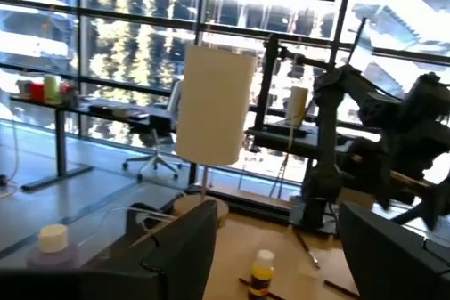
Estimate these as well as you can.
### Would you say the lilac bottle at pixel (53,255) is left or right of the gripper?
left

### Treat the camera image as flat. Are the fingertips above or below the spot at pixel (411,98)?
below

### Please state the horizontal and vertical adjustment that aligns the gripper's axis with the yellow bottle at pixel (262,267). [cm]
right 0.8 cm / down 25.9 cm

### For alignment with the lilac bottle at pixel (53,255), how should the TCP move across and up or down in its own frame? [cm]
left 22.9 cm / down 14.8 cm

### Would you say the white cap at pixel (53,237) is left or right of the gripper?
left

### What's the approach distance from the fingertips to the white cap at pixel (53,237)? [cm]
17.0 cm

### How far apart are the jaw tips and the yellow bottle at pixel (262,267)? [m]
0.381 m

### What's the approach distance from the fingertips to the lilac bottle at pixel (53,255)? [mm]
164 mm

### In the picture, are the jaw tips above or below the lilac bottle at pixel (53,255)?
above

